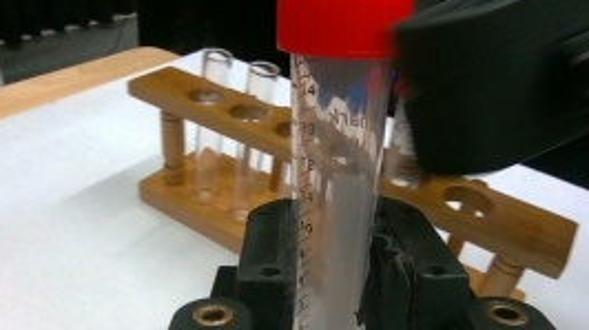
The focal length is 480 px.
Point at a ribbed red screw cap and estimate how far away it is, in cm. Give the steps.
Pixel: (346, 14)
Endpoints: (278, 14), (405, 19)
Apparent size = sqrt((405 - 278)^2 + (19 - 14)^2) = 127 px
True size: about 1.8 cm
Distance = focal length * true size / apparent size = 480 * 1.8 / 127 = 6.8 cm
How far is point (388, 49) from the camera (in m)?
0.066
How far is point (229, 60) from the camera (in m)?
0.254
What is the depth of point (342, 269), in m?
0.085
